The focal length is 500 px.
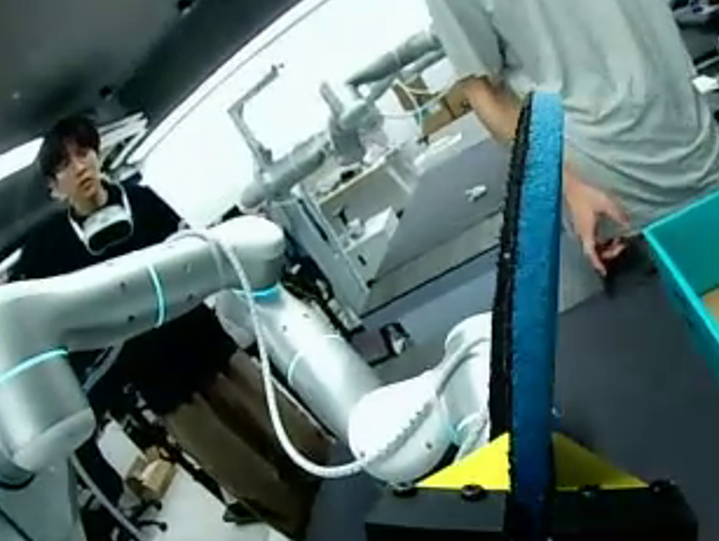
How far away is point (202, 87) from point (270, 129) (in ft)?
3.052

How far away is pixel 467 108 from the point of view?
419.0cm

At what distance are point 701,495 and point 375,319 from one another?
3.465 feet

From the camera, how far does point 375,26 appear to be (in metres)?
4.287

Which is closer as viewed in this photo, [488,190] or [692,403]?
[692,403]

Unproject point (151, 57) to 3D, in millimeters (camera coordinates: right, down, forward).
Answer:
(-2617, -2309, 5009)

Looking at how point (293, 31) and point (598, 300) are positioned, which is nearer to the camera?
point (598, 300)

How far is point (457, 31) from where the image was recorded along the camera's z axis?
30.01 inches

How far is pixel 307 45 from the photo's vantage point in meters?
4.547

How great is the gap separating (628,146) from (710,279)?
1.069ft

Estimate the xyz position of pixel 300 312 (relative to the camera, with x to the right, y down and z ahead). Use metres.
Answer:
(-0.083, 0.057, 0.685)

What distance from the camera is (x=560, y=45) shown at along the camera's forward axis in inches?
27.84

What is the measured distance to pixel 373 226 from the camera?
9.534 ft

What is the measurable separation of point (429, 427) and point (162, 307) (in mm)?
370

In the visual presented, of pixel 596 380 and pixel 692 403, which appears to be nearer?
pixel 692 403

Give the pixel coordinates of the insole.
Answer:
[528, 268]

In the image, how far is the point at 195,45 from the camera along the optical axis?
483.2 centimetres

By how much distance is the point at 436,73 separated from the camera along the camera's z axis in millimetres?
4275
